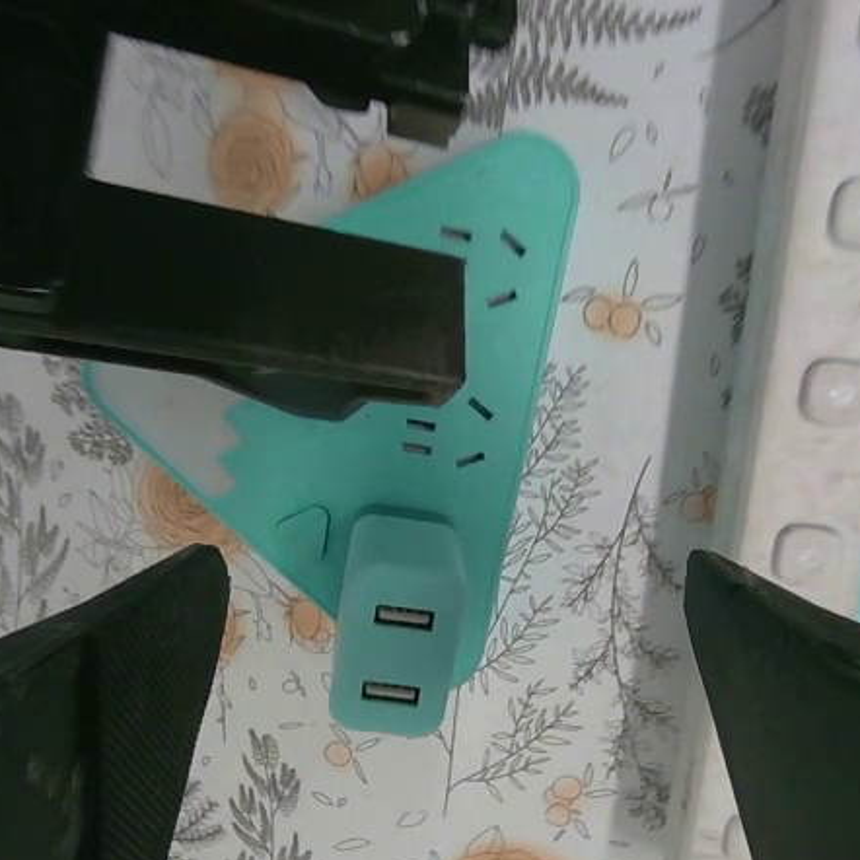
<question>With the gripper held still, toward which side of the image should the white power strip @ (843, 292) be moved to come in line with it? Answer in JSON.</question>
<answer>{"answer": "left"}</answer>
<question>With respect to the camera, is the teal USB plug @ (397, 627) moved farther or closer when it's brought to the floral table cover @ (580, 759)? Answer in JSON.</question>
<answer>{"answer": "farther"}</answer>
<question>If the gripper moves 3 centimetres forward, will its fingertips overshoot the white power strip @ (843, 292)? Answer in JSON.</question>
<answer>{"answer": false}</answer>
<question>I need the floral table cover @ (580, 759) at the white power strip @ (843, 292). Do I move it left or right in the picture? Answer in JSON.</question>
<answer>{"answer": "right"}</answer>
